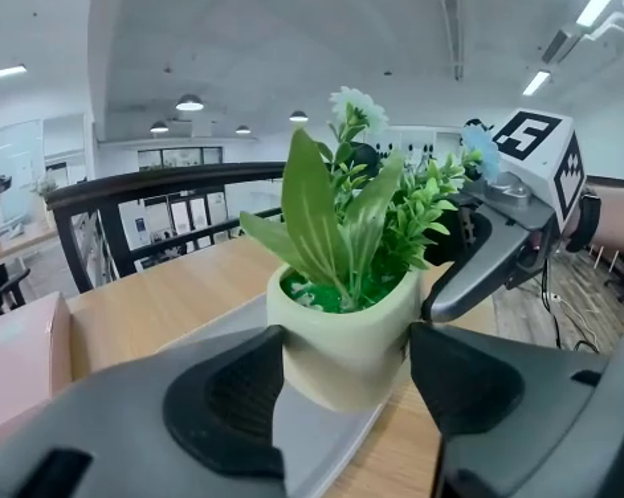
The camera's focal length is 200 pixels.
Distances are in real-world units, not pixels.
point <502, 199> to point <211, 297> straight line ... 19.7 in
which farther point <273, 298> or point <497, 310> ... point <497, 310>
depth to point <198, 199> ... 269.2 in
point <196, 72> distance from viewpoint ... 133.5 in
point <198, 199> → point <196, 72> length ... 170.3 in
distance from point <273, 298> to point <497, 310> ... 79.6 in
